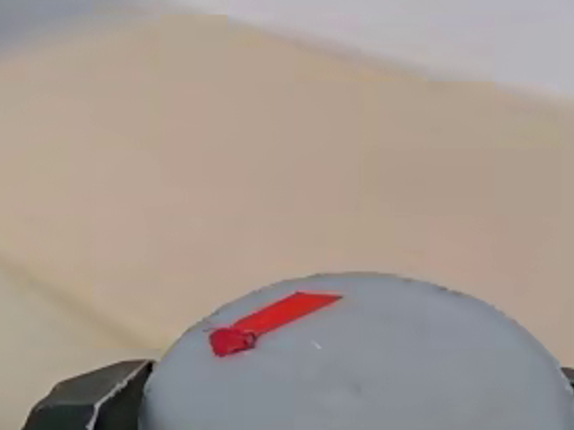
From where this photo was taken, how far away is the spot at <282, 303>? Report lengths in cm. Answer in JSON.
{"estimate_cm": 10.5}

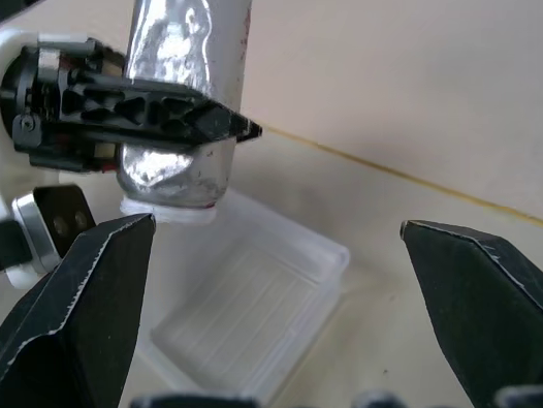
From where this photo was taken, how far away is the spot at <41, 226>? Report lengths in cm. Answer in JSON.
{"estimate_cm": 17.1}

